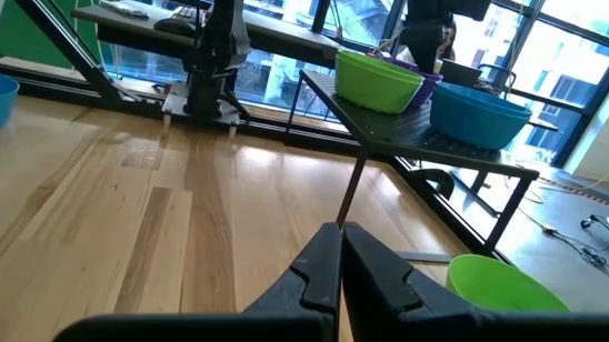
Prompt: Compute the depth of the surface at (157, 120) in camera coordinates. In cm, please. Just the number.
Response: 60.1

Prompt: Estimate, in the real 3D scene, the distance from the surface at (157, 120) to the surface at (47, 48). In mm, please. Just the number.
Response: 2679

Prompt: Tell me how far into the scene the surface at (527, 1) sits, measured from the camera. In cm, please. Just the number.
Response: 356.5

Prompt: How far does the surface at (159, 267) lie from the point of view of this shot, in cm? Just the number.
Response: 31.0

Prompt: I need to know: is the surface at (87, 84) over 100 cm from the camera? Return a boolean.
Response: False

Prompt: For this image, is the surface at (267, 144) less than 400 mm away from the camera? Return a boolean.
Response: False

